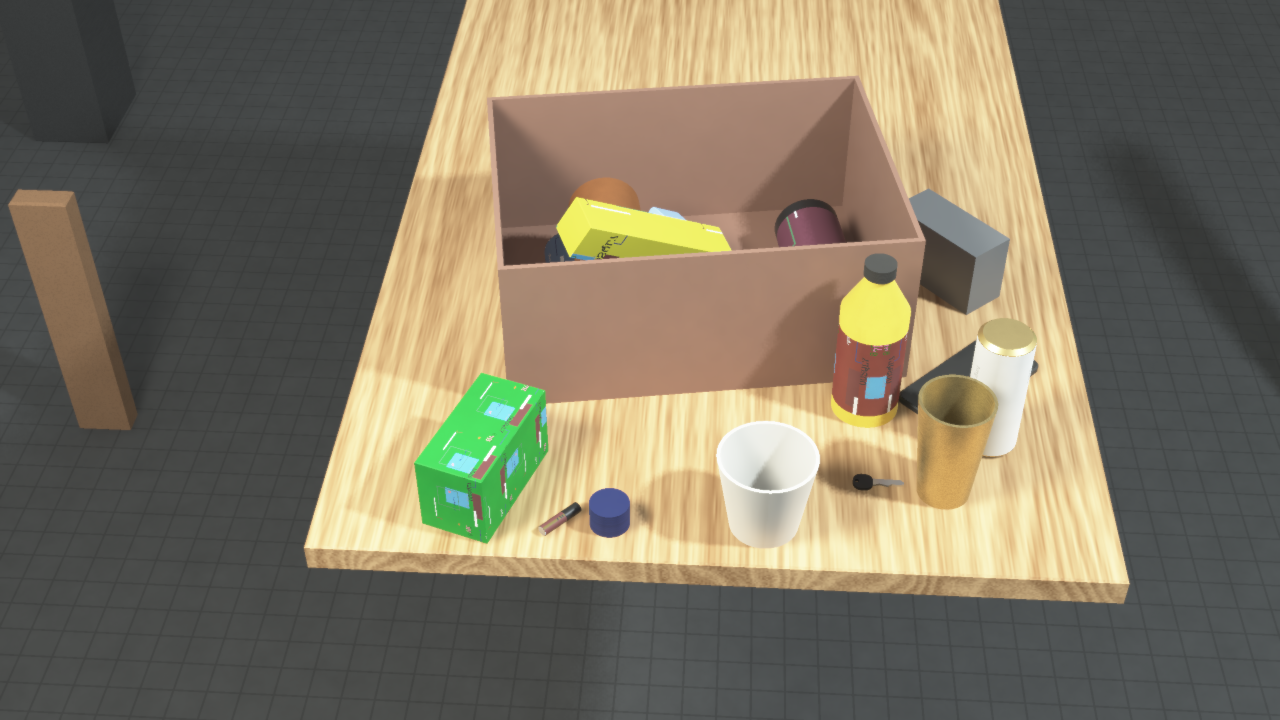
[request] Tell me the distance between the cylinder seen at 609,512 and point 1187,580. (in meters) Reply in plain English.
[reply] Point 1187,580 lies at a distance from the cylinder seen at 609,512 of about 1.49 metres.
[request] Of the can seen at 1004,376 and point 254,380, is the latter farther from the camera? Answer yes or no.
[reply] yes
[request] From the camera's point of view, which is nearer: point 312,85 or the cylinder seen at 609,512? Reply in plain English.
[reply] In the comparison between point 312,85 and the cylinder seen at 609,512, the closer to the camera is the cylinder seen at 609,512.
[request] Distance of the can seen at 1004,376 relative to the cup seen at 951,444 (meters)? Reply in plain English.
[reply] The cup seen at 951,444 and the can seen at 1004,376 are 0.09 metres apart.
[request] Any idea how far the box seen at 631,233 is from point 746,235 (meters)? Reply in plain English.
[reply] The box seen at 631,233 and point 746,235 sit about 0.30 metres from each other.
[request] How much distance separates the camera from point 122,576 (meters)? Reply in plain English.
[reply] Point 122,576 sits 2.59 metres from the camera.
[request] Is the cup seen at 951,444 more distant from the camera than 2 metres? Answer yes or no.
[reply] no
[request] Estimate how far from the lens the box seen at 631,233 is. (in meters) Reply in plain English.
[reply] Relative to the camera, the box seen at 631,233 sits at a depth of 1.51 metres.
